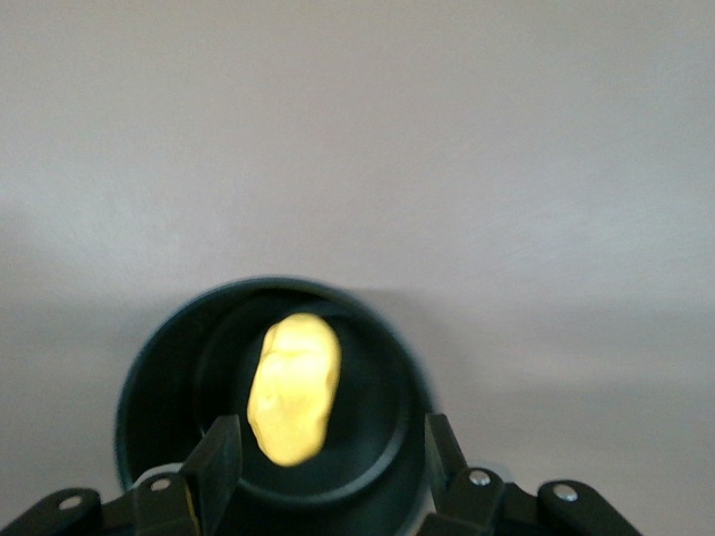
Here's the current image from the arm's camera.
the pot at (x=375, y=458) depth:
0.301 m
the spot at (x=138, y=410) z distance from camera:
0.237 m
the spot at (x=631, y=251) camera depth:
0.301 m
